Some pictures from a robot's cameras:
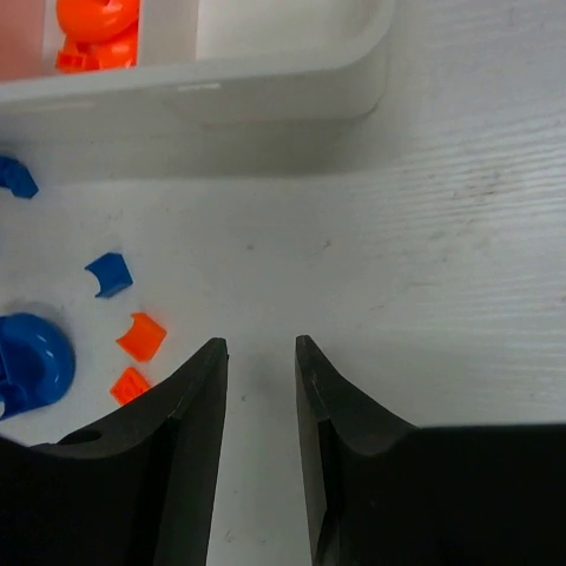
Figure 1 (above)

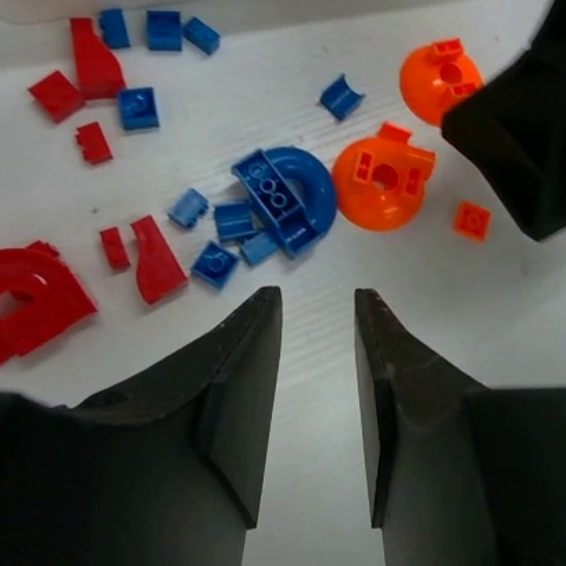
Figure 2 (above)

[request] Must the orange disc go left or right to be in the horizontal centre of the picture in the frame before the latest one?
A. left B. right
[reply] B
